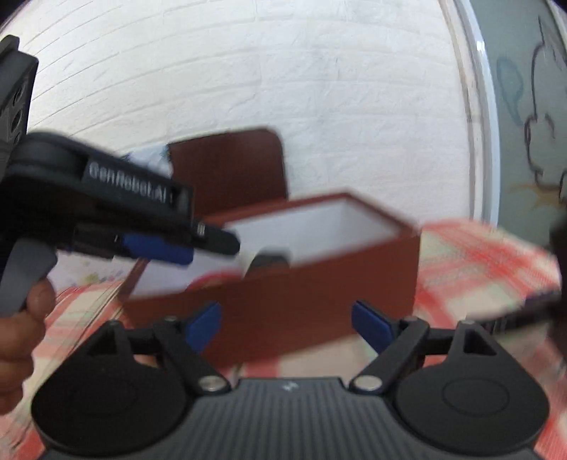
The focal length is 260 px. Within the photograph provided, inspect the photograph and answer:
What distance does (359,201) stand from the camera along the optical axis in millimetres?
330

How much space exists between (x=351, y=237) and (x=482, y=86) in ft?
1.78

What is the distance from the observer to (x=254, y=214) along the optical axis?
1.187 ft

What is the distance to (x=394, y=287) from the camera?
0.779 ft

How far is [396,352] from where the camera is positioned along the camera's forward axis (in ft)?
0.23

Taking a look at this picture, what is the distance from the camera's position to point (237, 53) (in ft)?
1.29

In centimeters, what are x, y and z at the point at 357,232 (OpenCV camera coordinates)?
(9.1, -1.7, 35.0)

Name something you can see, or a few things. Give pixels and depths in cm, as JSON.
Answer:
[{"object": "box", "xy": [319, 280], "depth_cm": 21.2}]

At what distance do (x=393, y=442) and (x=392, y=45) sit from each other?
63.4 cm

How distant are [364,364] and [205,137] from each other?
1.405 feet

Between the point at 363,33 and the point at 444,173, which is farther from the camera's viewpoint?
the point at 444,173

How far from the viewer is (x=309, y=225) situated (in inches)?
15.11

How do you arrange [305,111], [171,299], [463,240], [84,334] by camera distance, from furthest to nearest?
[305,111] → [463,240] → [84,334] → [171,299]

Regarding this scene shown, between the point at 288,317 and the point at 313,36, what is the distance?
50.6 cm

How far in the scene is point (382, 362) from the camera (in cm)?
6.5

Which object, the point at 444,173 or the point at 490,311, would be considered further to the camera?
the point at 444,173

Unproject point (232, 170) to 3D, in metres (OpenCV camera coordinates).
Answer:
(-0.102, -0.132, 0.450)

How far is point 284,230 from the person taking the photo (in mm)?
378
